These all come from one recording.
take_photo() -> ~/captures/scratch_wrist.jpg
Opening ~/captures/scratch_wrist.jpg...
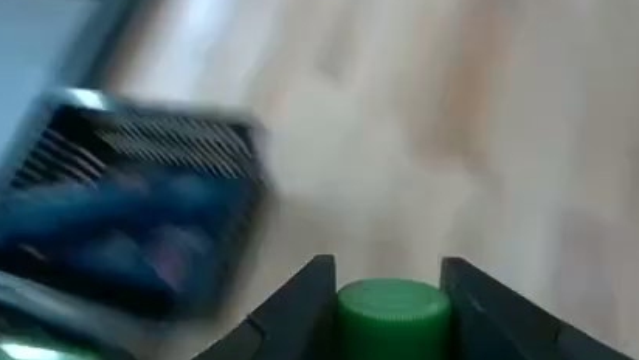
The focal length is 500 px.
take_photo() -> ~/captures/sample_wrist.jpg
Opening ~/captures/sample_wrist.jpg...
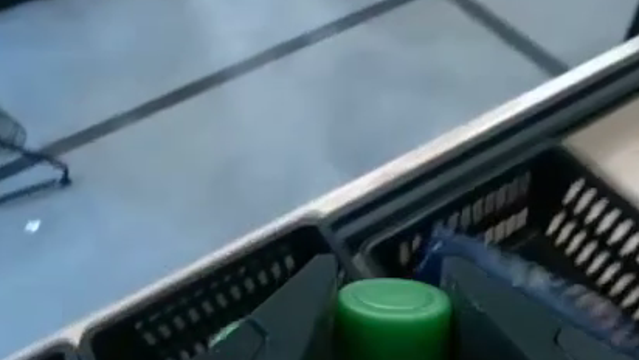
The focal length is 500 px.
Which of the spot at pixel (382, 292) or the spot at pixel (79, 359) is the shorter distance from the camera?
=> the spot at pixel (382, 292)
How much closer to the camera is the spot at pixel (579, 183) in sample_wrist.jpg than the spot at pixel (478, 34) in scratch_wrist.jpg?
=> 7 centimeters
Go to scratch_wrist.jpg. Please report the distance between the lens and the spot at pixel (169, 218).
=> ~28 centimeters
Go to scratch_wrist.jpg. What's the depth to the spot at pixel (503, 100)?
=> ~27 centimeters
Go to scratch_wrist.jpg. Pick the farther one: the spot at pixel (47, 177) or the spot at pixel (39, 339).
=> the spot at pixel (47, 177)
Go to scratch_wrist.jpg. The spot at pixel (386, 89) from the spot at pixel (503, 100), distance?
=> ~7 centimeters
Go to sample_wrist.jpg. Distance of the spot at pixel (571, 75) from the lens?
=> ~31 centimeters
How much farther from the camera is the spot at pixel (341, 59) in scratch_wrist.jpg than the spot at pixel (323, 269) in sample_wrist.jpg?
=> 22 centimeters
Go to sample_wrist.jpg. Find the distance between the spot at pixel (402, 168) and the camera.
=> ~28 centimeters
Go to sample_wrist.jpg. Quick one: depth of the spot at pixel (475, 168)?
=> ~27 centimeters
